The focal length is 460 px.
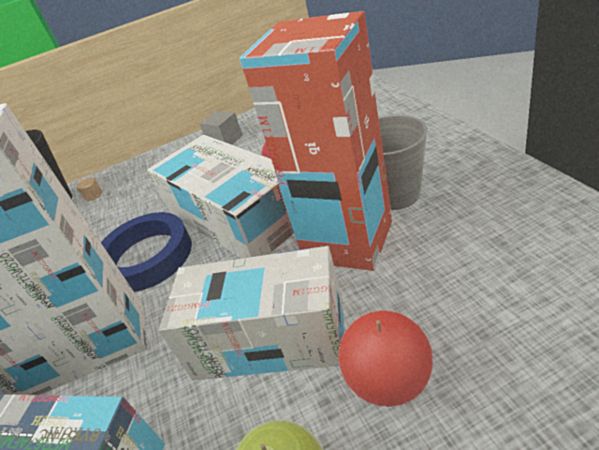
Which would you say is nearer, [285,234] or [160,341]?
[160,341]

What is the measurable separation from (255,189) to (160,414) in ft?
0.716

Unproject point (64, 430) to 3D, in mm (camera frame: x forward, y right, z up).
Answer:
(296, -151, -132)

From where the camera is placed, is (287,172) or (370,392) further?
(287,172)

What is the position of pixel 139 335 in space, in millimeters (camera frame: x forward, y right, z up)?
(419, -145, -100)

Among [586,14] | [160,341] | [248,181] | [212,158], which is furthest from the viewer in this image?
[586,14]

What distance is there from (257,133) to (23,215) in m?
0.427

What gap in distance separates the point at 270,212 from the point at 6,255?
0.752 feet

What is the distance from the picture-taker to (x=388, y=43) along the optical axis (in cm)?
269.8

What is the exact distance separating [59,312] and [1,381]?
0.284 feet

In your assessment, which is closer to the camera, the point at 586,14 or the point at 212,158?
the point at 212,158

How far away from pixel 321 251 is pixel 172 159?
0.268m

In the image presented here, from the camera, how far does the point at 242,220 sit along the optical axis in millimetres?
444

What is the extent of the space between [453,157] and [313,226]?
0.730 feet

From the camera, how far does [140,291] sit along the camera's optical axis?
1.604ft

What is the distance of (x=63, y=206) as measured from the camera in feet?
1.175

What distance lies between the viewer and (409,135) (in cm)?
49.2

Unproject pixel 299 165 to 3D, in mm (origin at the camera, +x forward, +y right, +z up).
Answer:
(381, 0, 49)

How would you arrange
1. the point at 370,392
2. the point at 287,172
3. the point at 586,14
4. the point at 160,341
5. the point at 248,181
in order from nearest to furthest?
the point at 370,392, the point at 287,172, the point at 160,341, the point at 248,181, the point at 586,14

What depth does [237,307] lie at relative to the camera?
342 mm

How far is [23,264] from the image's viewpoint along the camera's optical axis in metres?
0.338

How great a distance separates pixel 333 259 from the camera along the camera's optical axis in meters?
0.444

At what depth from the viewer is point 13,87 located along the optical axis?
818 millimetres
